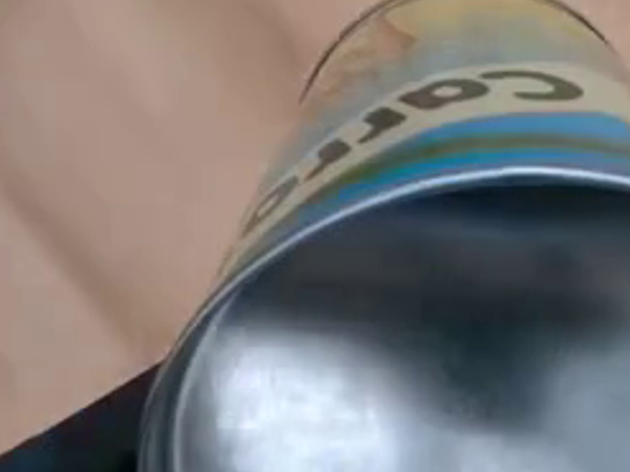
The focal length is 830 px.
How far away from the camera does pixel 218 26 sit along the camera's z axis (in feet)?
1.166

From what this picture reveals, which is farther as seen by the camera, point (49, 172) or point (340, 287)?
point (49, 172)

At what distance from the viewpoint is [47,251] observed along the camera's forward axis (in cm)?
36.8

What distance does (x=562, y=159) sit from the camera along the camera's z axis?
0.069 m

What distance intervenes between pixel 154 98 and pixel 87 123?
31mm

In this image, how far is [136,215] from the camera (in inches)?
14.11

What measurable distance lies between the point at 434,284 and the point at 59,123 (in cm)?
31.9

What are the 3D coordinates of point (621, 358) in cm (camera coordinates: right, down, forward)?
(3.0, 1.2, 7.8)

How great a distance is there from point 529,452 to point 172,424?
34 millimetres

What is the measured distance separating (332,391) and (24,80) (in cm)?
33.2

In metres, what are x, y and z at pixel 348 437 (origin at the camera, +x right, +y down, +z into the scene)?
(0.003, 0.020, 0.082)

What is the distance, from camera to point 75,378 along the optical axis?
36.0cm

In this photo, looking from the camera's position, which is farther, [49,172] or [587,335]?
[49,172]

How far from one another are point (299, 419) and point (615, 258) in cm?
3.4

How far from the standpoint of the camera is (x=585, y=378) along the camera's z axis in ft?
0.259

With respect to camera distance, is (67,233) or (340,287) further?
(67,233)

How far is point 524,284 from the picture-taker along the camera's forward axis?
0.079 metres

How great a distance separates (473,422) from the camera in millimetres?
81

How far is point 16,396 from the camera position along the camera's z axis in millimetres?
366

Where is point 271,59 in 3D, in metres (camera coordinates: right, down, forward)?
(-0.017, -0.073, 0.348)
